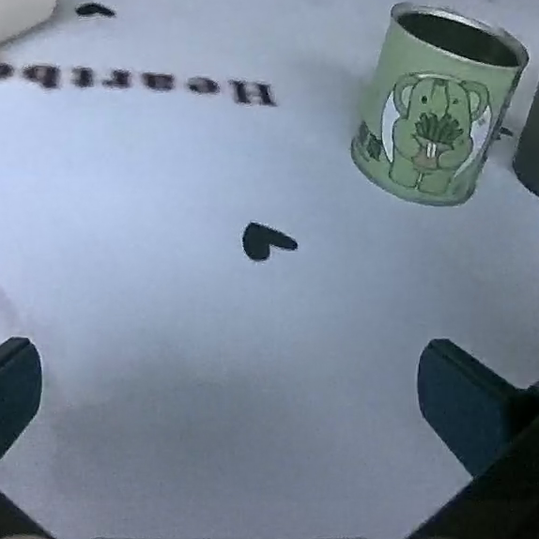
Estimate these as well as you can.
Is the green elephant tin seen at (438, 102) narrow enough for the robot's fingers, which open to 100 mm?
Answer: yes
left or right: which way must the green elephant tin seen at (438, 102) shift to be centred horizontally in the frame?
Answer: left
